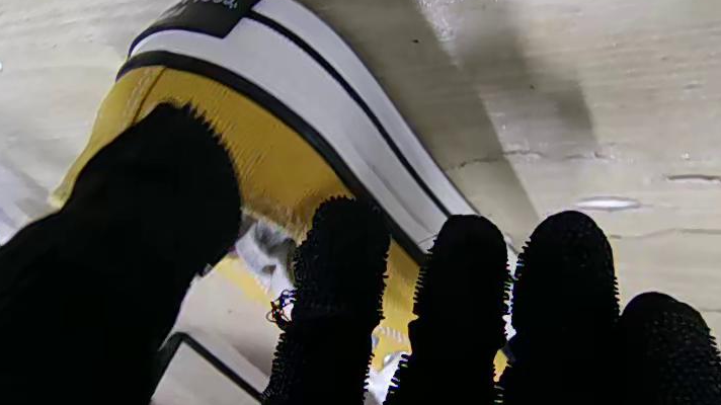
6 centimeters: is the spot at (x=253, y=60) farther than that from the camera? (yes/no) Yes
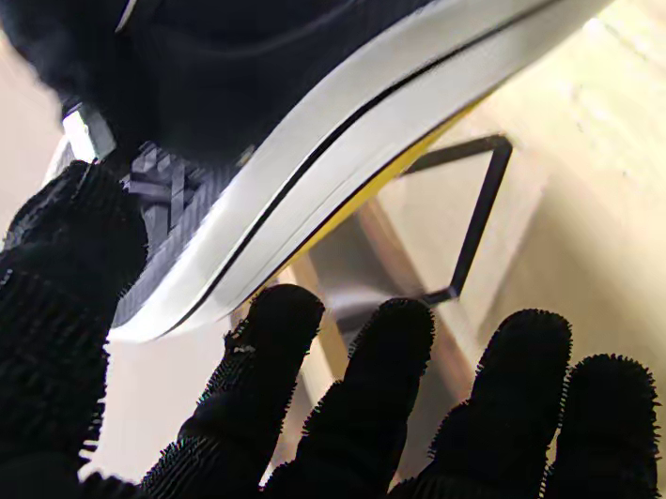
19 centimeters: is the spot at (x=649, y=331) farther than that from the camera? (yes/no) Yes
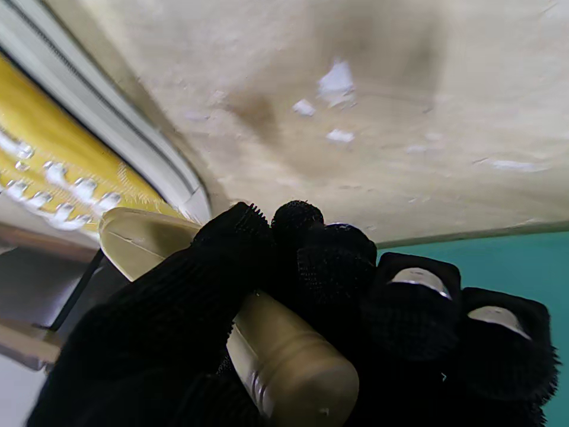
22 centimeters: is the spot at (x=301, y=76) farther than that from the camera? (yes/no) No
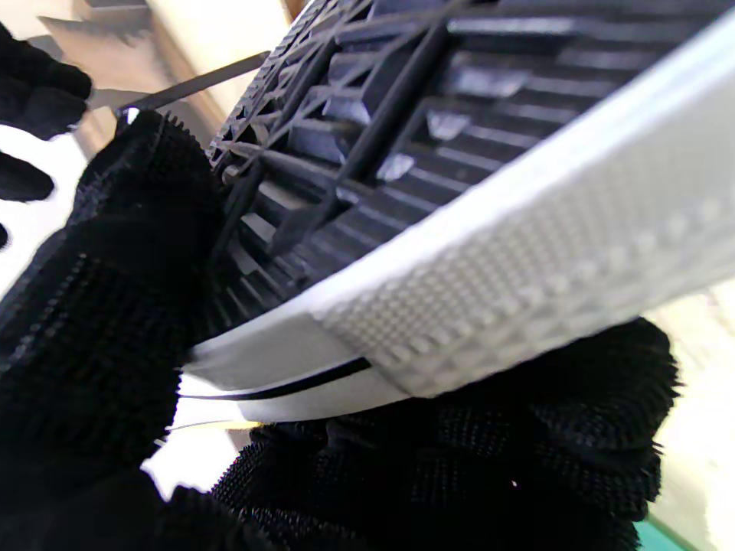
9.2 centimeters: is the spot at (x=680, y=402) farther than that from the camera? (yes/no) Yes
